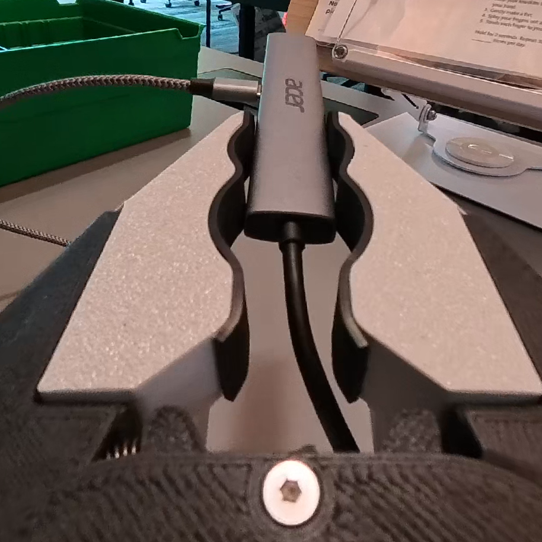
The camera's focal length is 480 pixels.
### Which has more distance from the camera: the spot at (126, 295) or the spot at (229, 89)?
spot at (229, 89)

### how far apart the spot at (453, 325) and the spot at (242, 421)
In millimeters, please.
161

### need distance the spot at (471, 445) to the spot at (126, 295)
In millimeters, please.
53

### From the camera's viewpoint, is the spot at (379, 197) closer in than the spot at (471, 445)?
No

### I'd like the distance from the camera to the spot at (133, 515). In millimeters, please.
56

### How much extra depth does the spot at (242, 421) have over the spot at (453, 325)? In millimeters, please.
148

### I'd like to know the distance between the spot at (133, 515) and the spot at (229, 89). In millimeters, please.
126

